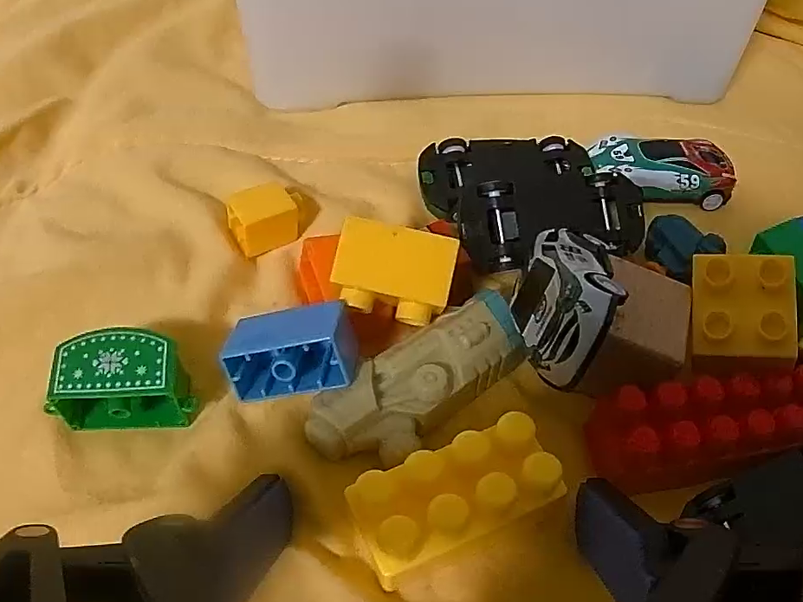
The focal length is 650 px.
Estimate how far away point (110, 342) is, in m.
0.152
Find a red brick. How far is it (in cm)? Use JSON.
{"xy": [703, 423], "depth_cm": 15.2}
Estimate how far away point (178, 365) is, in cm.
15.8
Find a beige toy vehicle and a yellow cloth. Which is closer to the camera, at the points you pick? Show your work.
Beige toy vehicle: pixel (426, 376), depth ≈ 15.8 cm
Yellow cloth: pixel (2, 146), depth ≈ 22.5 cm
Compare the depths: 15.8 < 22.5
Answer: beige toy vehicle
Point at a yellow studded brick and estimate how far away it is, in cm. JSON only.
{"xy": [456, 501], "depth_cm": 13.5}
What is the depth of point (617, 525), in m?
0.112
